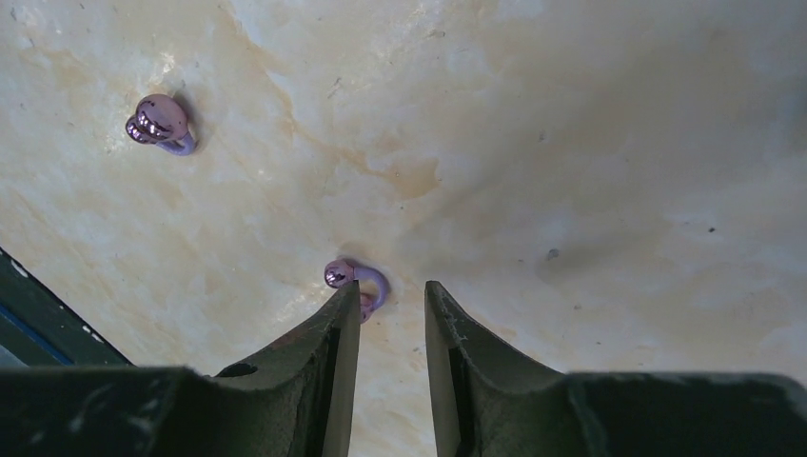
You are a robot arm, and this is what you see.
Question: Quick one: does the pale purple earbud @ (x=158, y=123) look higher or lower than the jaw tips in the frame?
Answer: Higher.

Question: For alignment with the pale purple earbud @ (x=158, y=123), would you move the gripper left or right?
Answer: Left.

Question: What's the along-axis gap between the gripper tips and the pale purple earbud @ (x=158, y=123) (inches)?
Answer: 2.2 inches.

